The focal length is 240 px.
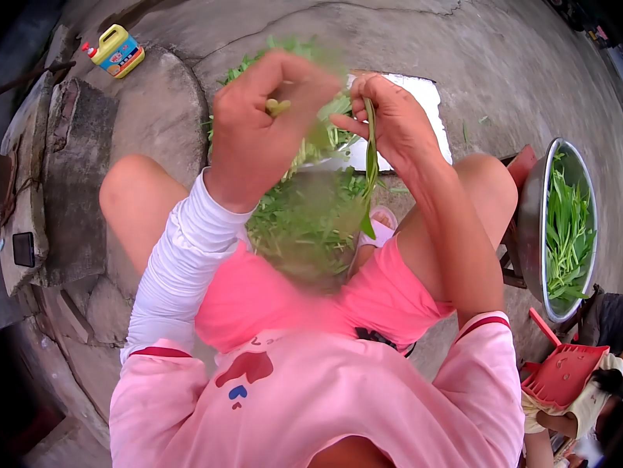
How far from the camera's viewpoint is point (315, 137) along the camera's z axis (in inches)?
19.01

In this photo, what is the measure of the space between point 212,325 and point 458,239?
0.358 metres

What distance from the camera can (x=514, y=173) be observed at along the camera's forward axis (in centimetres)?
35.8

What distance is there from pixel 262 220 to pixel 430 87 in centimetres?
66.2

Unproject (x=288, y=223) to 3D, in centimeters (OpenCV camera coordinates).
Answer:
(-5.7, -2.6, 59.6)

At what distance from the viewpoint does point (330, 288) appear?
63.5 cm

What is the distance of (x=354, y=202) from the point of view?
0.627m

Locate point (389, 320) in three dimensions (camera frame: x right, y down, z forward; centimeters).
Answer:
(12.9, 14.2, 36.1)

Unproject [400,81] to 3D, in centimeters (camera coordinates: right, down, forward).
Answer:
(27.3, -46.4, 58.0)

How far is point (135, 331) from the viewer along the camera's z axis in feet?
0.611

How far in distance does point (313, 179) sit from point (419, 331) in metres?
0.441

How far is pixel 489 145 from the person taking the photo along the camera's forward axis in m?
0.623

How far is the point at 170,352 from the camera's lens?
18.0 centimetres

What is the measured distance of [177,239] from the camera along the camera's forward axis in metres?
0.178

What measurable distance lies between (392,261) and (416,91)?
0.568 meters

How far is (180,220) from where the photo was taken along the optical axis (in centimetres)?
18.7
